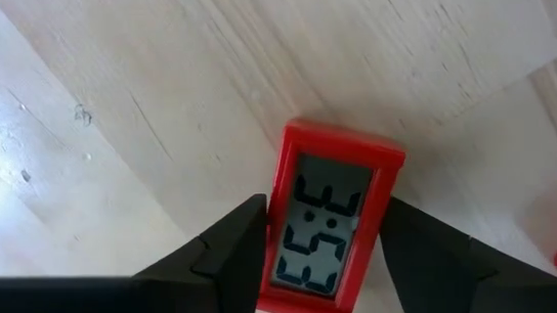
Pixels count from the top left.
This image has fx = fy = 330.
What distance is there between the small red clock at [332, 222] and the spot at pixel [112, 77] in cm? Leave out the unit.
8.8
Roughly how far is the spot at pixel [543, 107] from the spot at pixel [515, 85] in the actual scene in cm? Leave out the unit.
1.2
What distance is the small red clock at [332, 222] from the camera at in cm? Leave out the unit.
10.3
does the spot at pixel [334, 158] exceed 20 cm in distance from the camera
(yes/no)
No
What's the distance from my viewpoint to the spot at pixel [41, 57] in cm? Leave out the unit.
11.6
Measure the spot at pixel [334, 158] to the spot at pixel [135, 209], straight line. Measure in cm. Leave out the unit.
8.2
